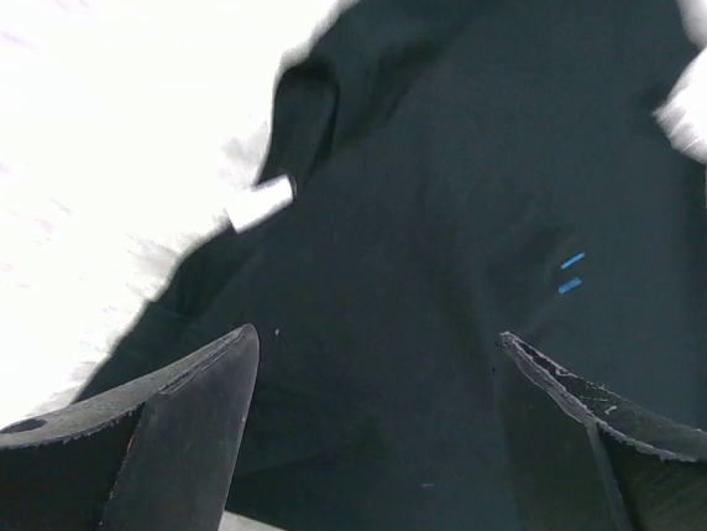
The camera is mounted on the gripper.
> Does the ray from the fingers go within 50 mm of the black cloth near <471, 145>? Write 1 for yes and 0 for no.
0
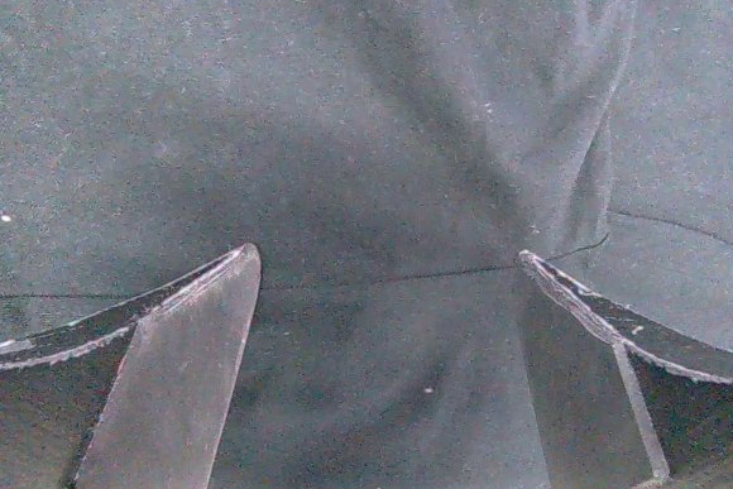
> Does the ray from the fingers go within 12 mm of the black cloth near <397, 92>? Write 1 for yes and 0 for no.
0
